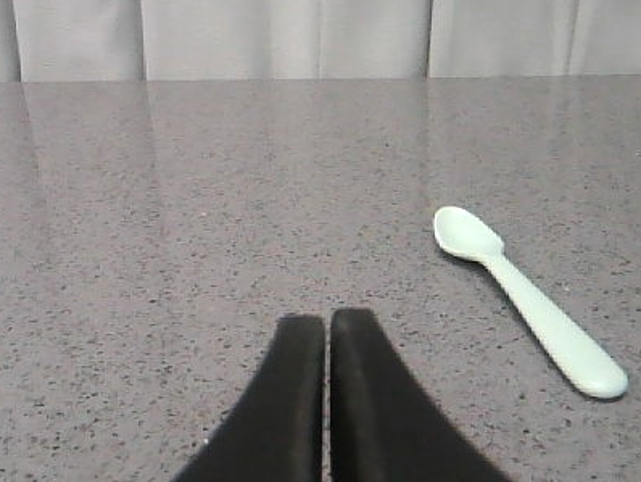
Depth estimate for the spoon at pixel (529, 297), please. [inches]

Approx. 14.4 inches.

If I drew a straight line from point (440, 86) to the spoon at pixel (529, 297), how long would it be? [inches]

Approx. 15.5 inches.

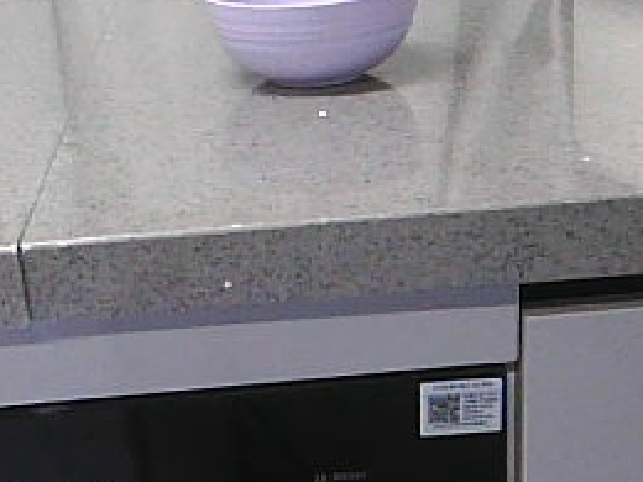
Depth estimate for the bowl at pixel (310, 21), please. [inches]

Approx. 27.6 inches.

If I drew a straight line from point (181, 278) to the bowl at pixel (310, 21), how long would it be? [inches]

Approx. 8.4 inches.

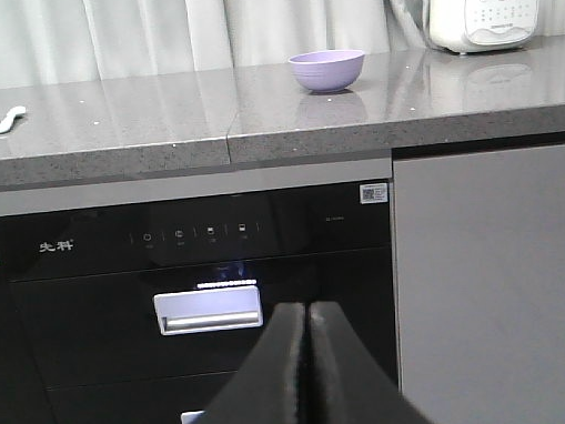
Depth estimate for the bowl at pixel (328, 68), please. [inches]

Approx. 35.4 inches.

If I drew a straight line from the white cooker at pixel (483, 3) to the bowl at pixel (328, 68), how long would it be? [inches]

Approx. 15.9 inches.

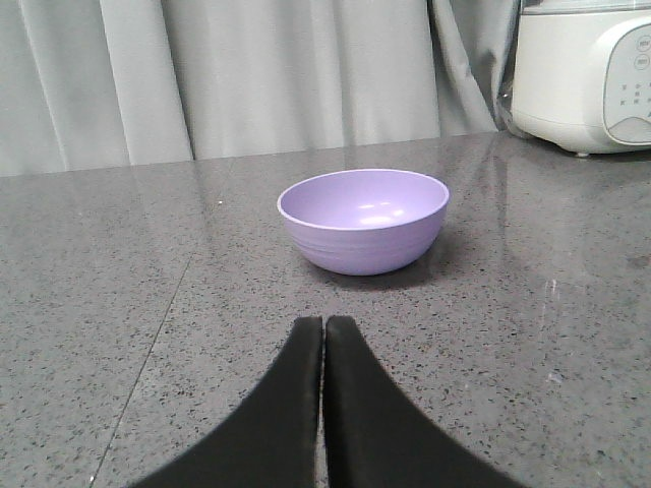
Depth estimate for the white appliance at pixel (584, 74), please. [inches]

Approx. 22.4 inches.

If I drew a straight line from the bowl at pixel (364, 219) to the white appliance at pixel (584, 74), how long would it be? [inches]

Approx. 12.7 inches.

